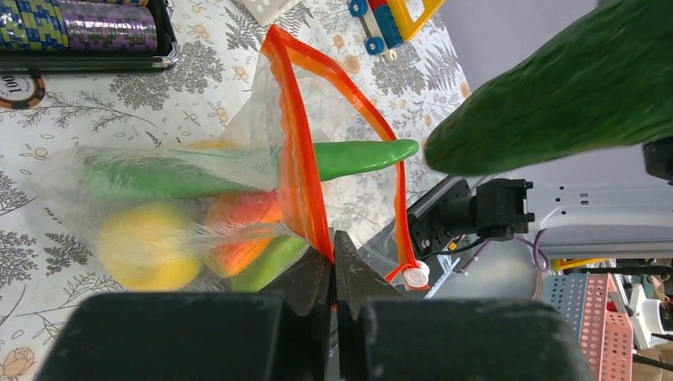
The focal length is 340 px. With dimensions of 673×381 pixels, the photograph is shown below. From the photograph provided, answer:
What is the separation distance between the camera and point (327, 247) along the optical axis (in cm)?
11.4

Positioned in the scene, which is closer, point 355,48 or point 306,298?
point 306,298

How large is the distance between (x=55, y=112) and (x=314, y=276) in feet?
1.037

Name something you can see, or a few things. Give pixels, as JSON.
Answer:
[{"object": "zipper strip", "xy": [298, 159]}, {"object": "white slider", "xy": [413, 275]}]

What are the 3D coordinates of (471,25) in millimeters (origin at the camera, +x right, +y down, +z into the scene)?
(284, -359, 721)

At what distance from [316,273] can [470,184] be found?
63.2 cm

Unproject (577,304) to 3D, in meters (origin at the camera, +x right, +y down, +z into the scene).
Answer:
(0.503, 0.232, 0.710)

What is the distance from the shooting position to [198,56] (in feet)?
1.221

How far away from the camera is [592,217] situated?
43.8cm

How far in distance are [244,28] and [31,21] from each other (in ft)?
0.696

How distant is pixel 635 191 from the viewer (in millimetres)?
414

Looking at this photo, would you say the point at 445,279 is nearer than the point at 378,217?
No

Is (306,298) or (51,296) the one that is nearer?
(306,298)

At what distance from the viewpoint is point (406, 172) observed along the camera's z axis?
56.5cm

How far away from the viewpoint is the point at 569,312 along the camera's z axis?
709 mm

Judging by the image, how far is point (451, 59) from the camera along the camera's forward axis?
71.9 cm

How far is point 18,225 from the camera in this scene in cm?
26.0

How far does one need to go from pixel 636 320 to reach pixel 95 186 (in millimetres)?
1520
